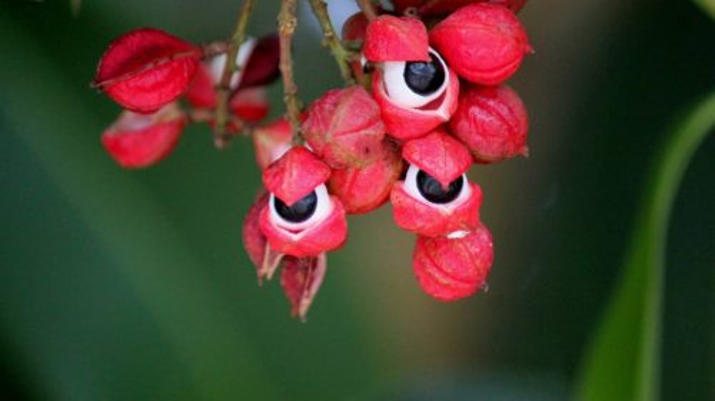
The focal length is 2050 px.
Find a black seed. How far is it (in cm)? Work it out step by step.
Location: (438, 189)
Endpoints: (418, 185), (459, 192)
Size in pixels = sqrt((459 - 418)^2 + (192 - 185)^2) = 42 px
True size: about 1.0 cm
Distance from the camera = focal length * true size / size in pixels = 2050 * 1.0 / 42 = 48.8 cm
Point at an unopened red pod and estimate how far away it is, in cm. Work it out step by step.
Location: (146, 69)
Endpoints: (93, 82), (200, 55)
Size in pixels = sqrt((200 - 93)^2 + (82 - 55)^2) = 110 px
True size: about 2.7 cm
Distance from the camera = focal length * true size / size in pixels = 2050 * 2.7 / 110 = 50.3 cm
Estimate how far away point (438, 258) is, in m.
0.505
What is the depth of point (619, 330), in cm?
58.4
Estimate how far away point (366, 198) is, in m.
0.490
